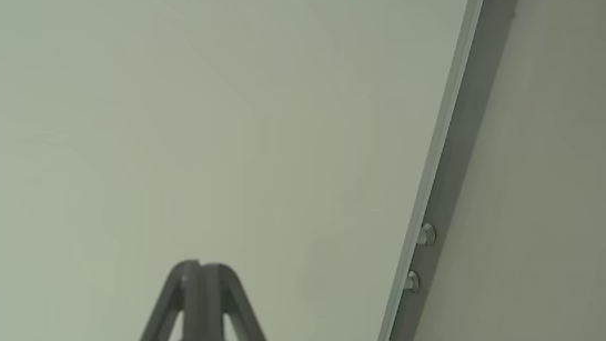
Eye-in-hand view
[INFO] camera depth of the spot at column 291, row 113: 73 centimetres
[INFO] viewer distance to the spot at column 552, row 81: 72 centimetres
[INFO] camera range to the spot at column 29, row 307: 73 centimetres
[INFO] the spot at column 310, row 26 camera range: 70 centimetres
